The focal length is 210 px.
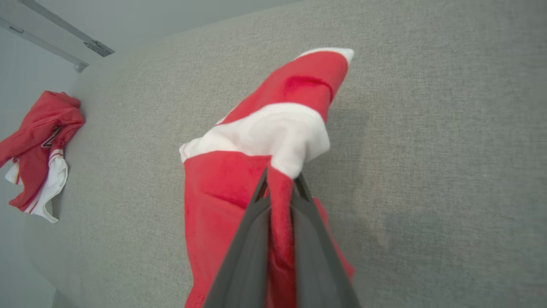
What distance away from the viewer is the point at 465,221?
0.443ft

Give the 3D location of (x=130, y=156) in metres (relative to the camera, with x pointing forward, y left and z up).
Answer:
(0.286, 0.197, -0.006)

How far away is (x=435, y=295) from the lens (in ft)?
0.432

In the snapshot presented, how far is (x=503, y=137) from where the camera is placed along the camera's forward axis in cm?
13.8

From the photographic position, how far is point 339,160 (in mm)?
174

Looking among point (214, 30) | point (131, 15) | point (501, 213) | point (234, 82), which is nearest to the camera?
point (501, 213)

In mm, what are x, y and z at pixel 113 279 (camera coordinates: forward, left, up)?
(260, 205, -162)

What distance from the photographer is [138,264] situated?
0.240 meters

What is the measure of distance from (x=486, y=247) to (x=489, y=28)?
0.168 m

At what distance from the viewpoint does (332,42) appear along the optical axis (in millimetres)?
211

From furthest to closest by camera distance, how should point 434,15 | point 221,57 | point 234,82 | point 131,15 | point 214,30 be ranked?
point 131,15 → point 214,30 → point 221,57 → point 234,82 → point 434,15

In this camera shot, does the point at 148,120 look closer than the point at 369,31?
No

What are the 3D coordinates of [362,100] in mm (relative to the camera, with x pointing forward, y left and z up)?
(181, -77, 45)

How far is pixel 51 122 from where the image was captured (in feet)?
1.120

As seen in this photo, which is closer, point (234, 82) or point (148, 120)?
point (234, 82)

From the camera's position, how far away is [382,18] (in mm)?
198

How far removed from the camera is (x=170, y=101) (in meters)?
0.280

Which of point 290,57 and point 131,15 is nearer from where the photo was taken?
point 290,57

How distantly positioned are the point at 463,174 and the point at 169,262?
27.3 centimetres

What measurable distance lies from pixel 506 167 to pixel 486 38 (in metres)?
0.105

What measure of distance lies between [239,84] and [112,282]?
0.297 metres

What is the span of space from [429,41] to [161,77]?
0.326 meters

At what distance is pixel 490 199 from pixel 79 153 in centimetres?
53.1
